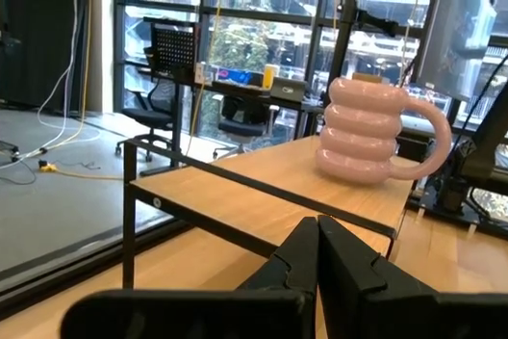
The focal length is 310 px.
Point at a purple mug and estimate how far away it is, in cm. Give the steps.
Location: (372, 132)
Edges: (324, 121), (449, 147)
Apparent size = sqrt((449 - 324)^2 + (147 - 121)^2) = 128 px
True size ≈ 12.6 cm
Depth = focal length * true size / apparent size = 310 * 12.6 / 128 = 30.5 cm
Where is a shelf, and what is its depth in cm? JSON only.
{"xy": [295, 178], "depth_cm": 31.8}
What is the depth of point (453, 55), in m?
1.00
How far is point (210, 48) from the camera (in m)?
3.29
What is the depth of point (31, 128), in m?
2.78
